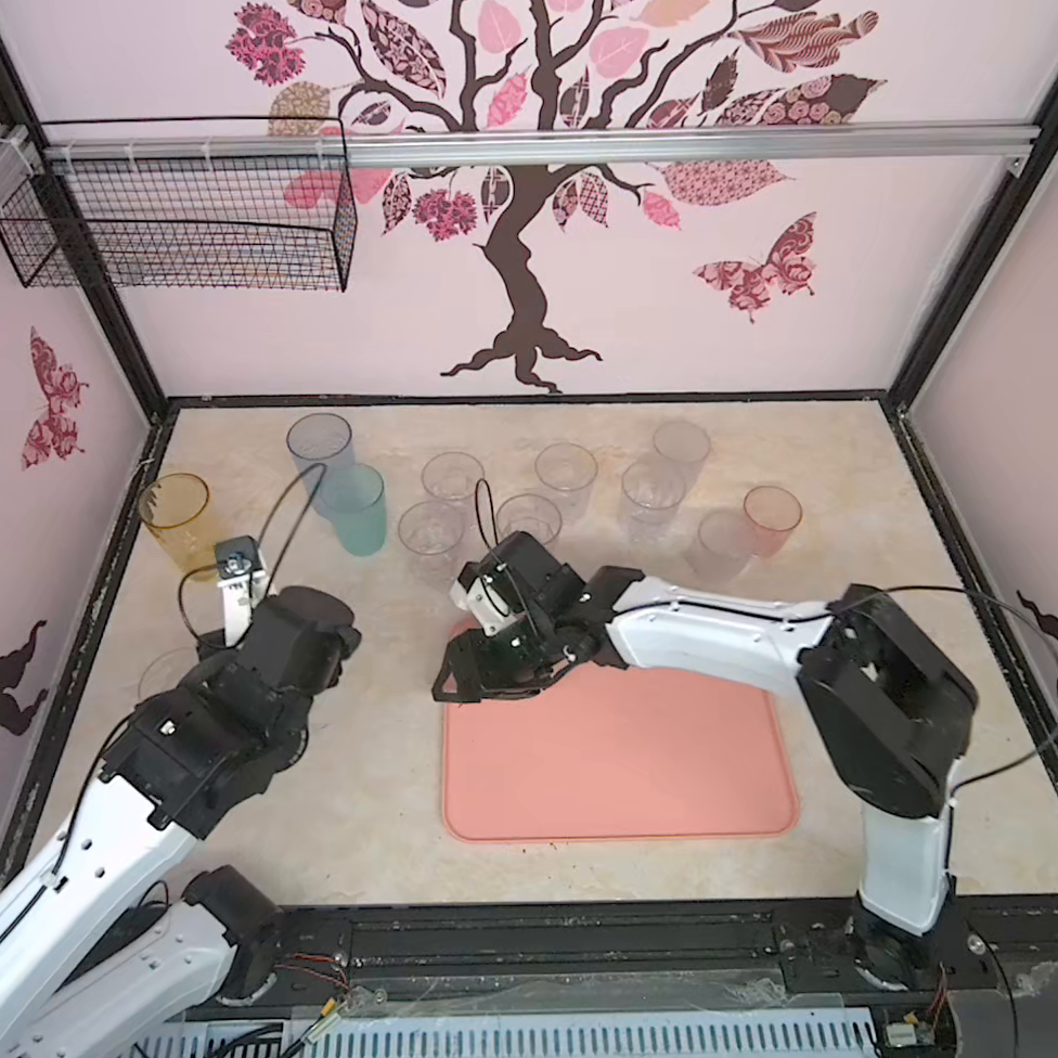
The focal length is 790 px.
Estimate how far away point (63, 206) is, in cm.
96.3
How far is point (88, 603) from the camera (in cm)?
106.8
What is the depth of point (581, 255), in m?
1.10
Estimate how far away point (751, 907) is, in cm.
79.3
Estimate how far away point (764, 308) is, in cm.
116.5
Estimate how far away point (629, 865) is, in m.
0.81
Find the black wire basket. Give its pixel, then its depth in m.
(287, 223), 0.815 m
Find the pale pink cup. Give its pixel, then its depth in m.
(725, 536), 0.988 m
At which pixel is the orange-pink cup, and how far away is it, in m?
(773, 513), 1.006 m
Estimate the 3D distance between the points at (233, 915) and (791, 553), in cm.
76.7
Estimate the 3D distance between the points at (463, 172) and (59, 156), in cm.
47.3
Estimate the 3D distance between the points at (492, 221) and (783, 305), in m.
0.45
